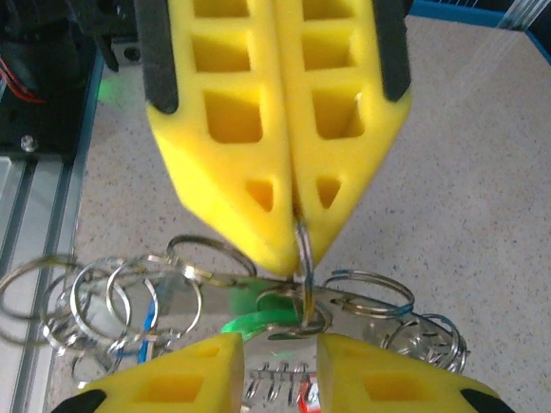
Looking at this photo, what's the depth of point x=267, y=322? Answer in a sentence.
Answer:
The range from the camera to point x=267, y=322 is 0.103 metres.
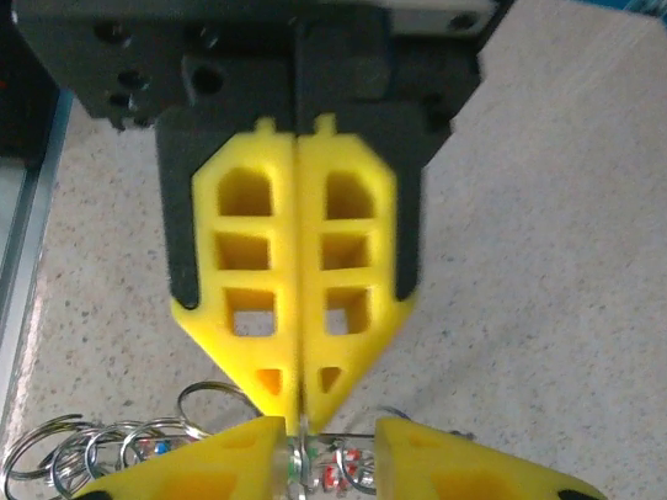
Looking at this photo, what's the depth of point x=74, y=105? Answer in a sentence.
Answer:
The range from the camera to point x=74, y=105 is 0.362 metres.
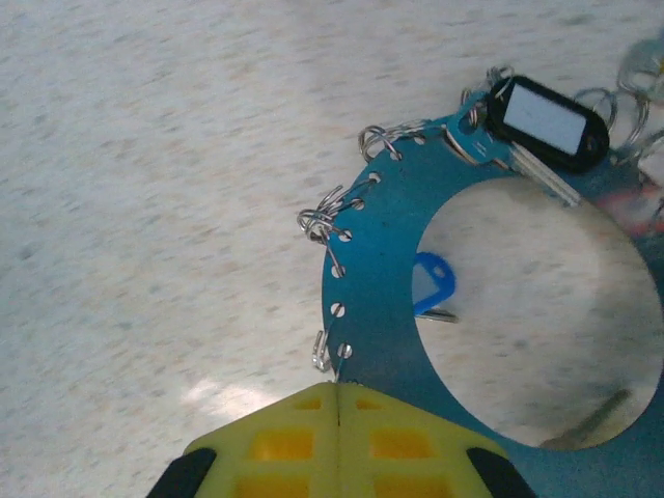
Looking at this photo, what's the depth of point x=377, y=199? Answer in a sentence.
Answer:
The range from the camera to point x=377, y=199 is 0.122 metres.
